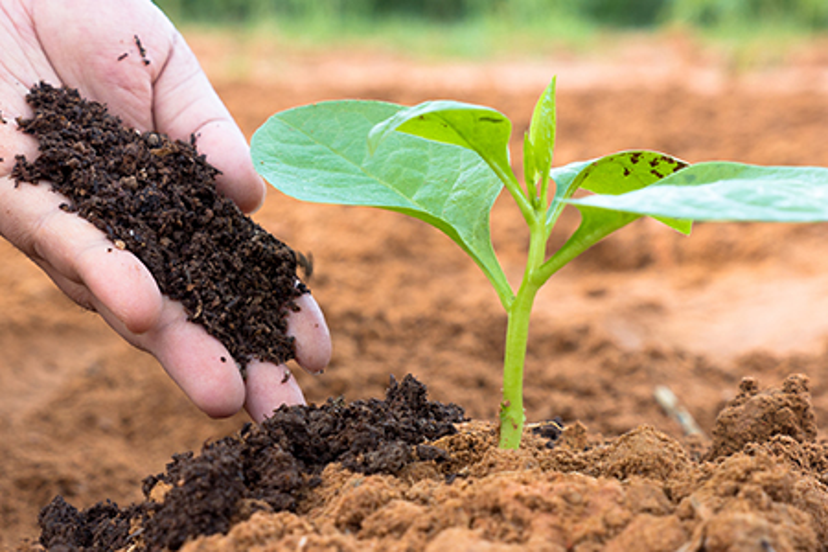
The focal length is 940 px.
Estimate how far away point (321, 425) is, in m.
0.297
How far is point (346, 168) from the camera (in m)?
0.330
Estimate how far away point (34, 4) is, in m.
0.413
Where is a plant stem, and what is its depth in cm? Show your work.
Position in the image: (519, 339)
Edges: (505, 448), (541, 210)
Size in the image = sqrt((541 - 505)**2 + (448 - 210)**2) = 241 px
Physical size ~ 7.6 cm
Distance = focal length * physical size / size in the image = 940 * 7.6 / 241 = 29.6 cm
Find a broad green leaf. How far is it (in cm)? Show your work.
Position in the image: (383, 173)
Edges: (264, 126), (488, 214)
Size in the image = sqrt((488 - 264)**2 + (214 - 126)**2) = 241 px
Physical size ~ 8.4 cm
Distance = focal length * physical size / size in the image = 940 * 8.4 / 241 = 32.8 cm
